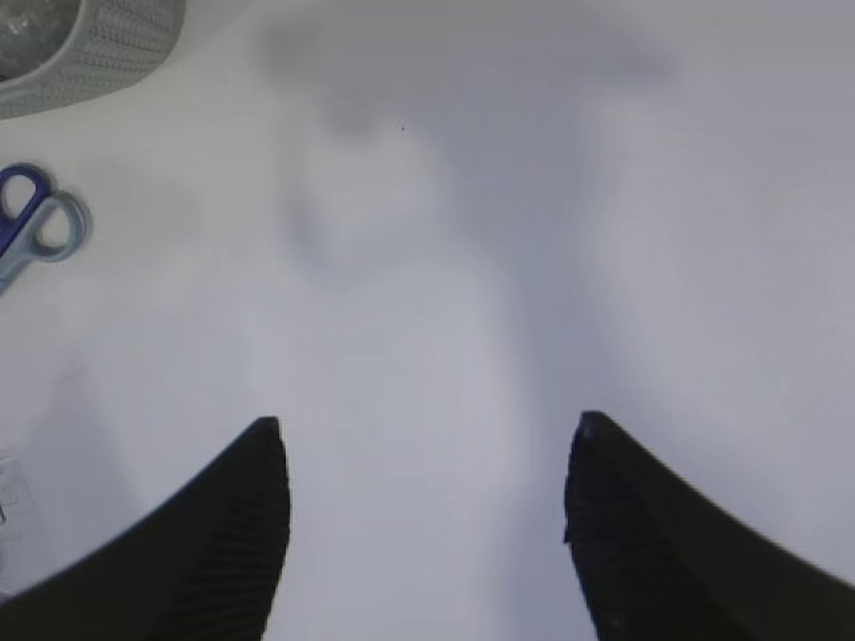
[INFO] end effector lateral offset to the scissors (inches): left 7.7
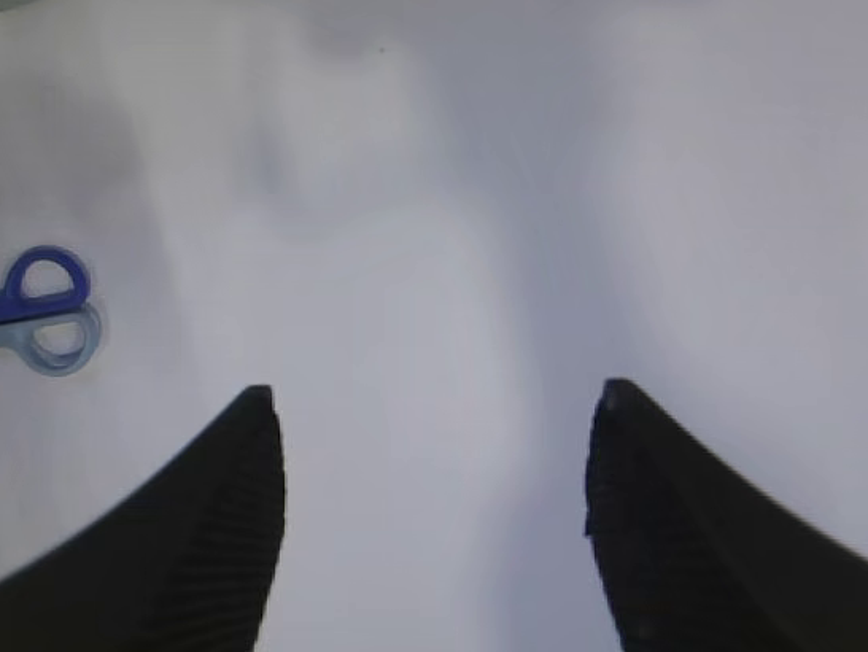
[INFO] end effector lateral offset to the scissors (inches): left 6.7
